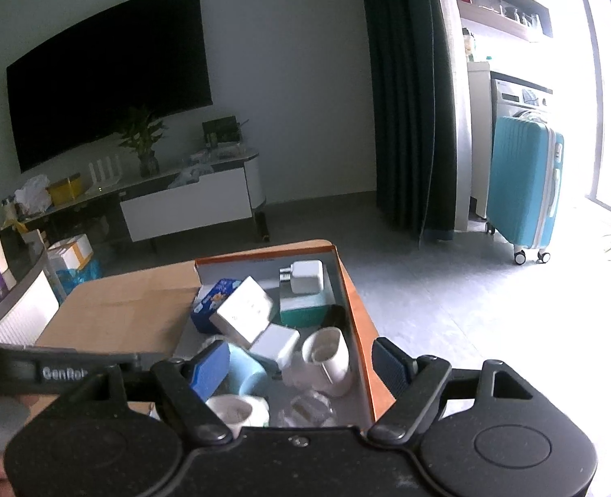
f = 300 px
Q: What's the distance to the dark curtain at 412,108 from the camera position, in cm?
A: approximately 112 cm
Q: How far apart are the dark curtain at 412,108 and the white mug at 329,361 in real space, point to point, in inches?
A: approximately 47 in
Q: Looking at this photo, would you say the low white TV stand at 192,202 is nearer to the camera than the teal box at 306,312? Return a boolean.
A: false
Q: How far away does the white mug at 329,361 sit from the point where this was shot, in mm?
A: approximately 260 mm
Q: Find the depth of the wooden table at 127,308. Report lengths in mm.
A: approximately 449 mm
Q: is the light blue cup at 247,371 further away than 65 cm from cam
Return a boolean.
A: false
